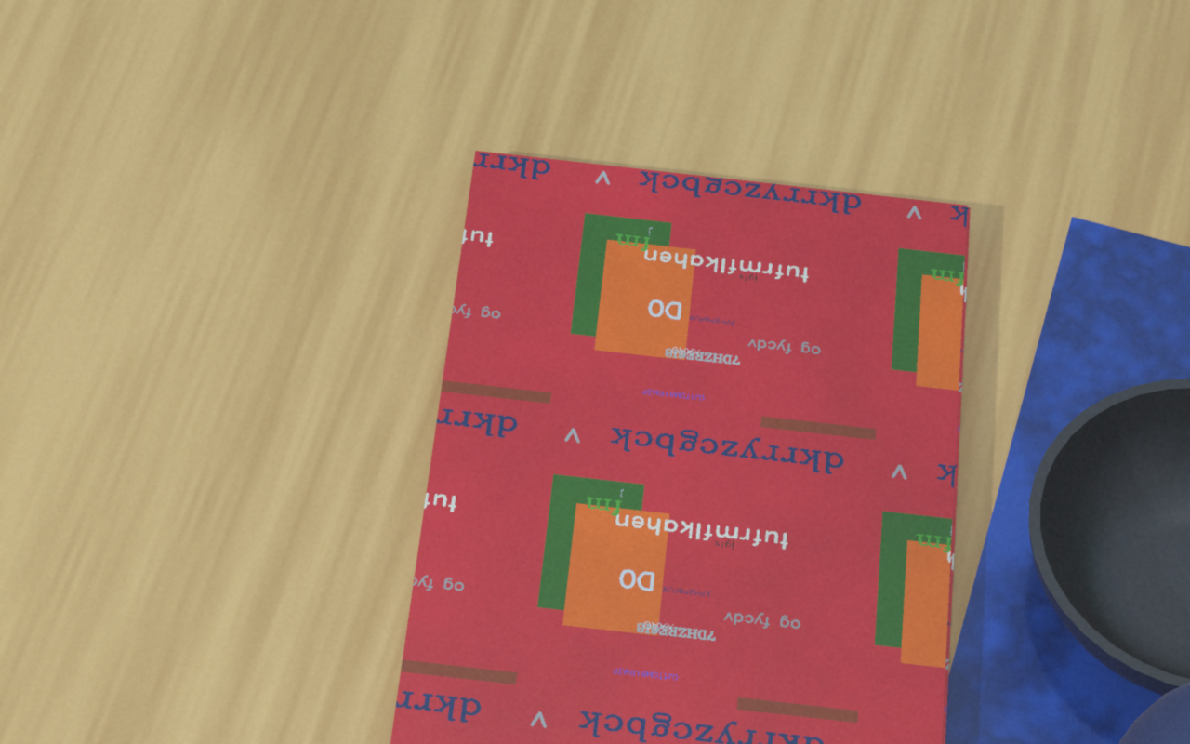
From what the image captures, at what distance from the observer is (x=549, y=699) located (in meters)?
0.974

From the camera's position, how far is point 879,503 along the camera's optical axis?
3.329 feet

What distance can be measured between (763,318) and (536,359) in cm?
6.4

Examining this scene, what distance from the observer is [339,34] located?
110.9 centimetres

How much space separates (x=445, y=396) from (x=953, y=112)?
18.4 cm

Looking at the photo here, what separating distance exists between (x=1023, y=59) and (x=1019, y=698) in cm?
21.8

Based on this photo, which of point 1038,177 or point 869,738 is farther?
point 1038,177

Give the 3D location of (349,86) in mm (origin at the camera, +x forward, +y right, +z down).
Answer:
(1098, -71, -82)

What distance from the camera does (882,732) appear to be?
975 mm

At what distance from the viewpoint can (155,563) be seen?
1.002m

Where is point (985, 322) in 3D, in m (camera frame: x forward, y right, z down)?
(1.064, 0.109, -0.014)

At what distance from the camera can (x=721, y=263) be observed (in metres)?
1.057

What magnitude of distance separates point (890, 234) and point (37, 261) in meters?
0.237

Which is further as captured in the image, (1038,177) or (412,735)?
(1038,177)

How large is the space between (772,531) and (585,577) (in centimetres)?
5.2

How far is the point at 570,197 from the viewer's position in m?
1.067

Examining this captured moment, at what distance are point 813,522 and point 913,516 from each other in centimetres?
2.7

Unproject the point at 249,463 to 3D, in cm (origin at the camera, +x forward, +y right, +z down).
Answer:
(102.2, -9.3, 2.5)

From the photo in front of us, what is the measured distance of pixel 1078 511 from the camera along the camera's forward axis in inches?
39.91

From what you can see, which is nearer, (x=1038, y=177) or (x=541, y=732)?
(x=541, y=732)

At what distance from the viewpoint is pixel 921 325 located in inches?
41.31
